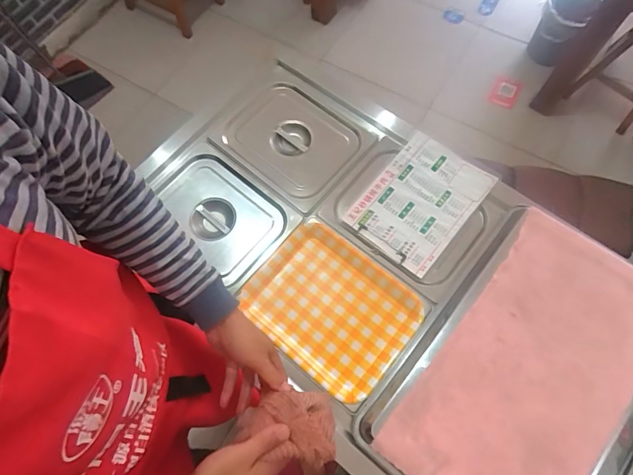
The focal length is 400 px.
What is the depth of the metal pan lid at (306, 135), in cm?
96.7
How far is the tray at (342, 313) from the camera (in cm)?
80.6
